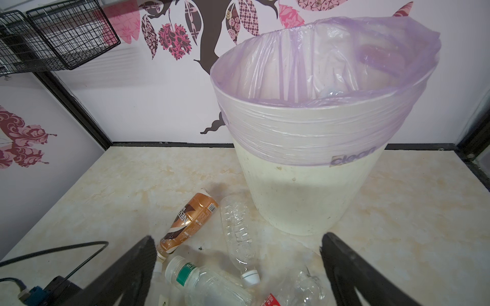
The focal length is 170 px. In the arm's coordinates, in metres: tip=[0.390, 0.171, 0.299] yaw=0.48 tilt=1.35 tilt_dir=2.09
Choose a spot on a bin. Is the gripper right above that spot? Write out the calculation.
Bin: at (305, 185)
Where the gripper would land: below the picture
Error right in the picture ≈ 0.072 m
Error up in the picture ≈ 0.095 m
Picture right, in the arm's axes = (cos(yaw), sin(yaw)) = (cos(0.48), sin(0.48)) = (0.887, 0.462)
Picture up, in the arm's axes = (-sin(yaw), cos(yaw)) = (-0.462, 0.887)
Move = error right × picture right + error up × picture up = 0.072 × (0.887, 0.462) + 0.095 × (-0.462, 0.887) = (0.020, 0.118) m
New position = tip + move = (0.390, 0.171) + (0.020, 0.118) = (0.410, 0.289) m
Length of the move = √(0.020² + 0.118²) = 0.120 m
Lined up (within 0.02 m)? 0.120 ≥ 0.02, so no
